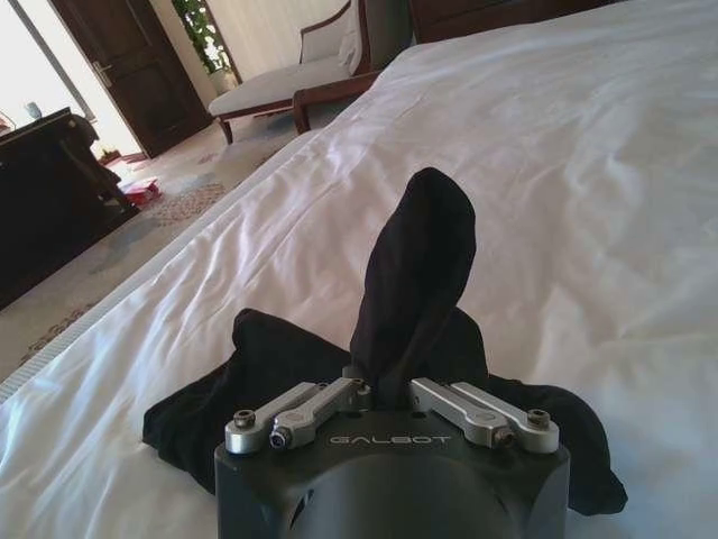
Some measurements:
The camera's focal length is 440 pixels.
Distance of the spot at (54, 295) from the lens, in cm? 253.8 cm
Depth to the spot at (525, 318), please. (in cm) 43.1 cm
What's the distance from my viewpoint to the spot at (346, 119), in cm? 117.4 cm
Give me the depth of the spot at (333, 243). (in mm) 645 mm
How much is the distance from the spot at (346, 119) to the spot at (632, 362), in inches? 38.9 in
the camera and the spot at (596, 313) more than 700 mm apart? No
